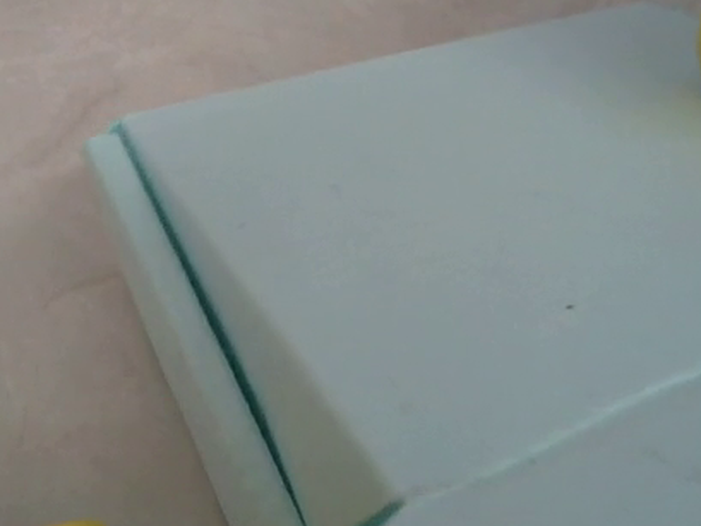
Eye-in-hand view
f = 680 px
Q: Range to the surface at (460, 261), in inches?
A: The surface at (460, 261) sits about 4.1in away.
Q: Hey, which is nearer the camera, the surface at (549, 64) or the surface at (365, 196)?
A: It's the surface at (365, 196).
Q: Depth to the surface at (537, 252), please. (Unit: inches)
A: Its depth is about 4.2in.
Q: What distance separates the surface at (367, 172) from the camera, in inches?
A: The camera is 4.7in from the surface at (367, 172).
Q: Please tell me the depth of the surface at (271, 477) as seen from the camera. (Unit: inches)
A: 3.8in, roughly.
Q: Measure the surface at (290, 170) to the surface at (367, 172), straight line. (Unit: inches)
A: Close to 0.5in.
